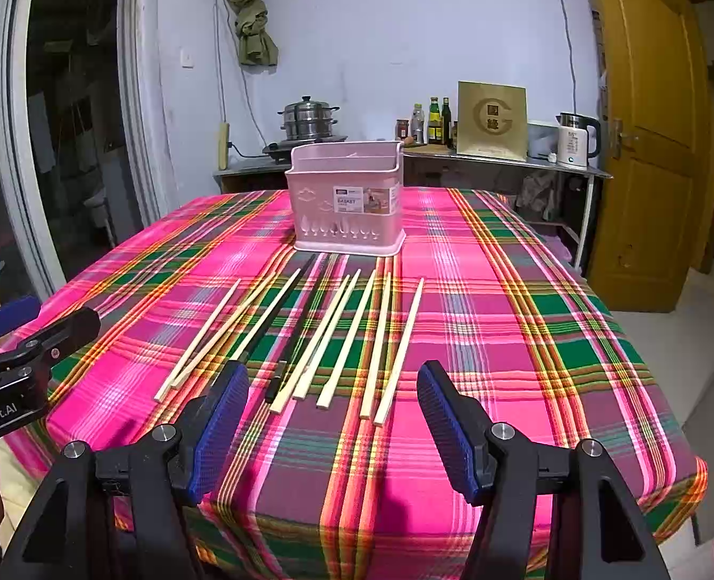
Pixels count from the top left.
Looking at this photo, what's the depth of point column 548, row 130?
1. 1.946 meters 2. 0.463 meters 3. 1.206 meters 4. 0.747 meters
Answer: 3
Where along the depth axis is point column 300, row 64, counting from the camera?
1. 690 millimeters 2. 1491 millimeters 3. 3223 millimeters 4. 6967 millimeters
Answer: 2
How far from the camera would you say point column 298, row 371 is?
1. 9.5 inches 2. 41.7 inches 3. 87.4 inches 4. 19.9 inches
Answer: 1
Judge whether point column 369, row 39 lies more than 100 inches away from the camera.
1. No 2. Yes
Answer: 1
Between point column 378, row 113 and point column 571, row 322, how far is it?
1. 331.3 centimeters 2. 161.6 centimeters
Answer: 2
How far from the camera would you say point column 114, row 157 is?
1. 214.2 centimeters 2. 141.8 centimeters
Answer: 2
